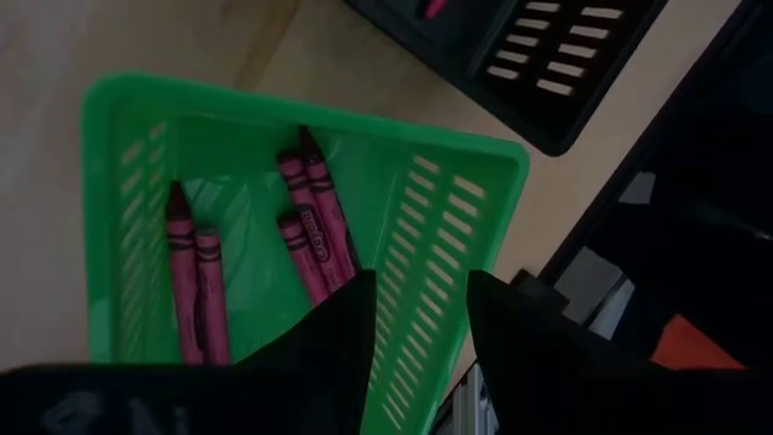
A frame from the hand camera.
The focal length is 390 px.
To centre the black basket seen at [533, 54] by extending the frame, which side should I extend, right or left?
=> right
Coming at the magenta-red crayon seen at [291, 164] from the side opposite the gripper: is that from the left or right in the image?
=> left
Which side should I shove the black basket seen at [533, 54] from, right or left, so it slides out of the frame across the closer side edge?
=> left
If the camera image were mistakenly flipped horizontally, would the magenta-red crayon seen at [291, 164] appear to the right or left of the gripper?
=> right
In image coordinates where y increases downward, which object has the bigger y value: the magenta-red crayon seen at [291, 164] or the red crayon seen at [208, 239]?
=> the red crayon
